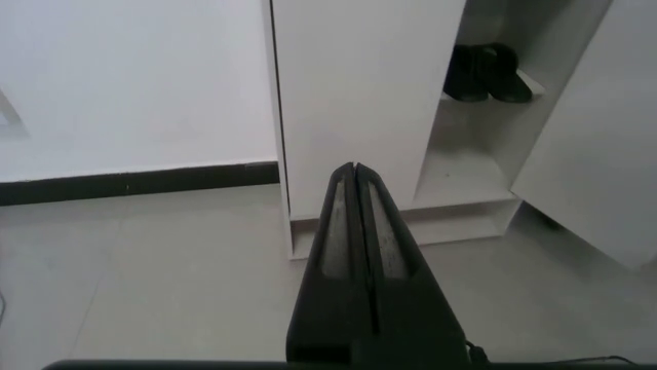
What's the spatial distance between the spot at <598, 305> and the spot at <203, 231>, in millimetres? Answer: about 820 mm
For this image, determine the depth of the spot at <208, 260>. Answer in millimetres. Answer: about 693 mm
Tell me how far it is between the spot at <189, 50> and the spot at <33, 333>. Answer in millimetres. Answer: about 570 mm
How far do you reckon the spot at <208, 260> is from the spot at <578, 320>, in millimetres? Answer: about 730 mm
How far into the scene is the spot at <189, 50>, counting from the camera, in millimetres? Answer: about 618 mm
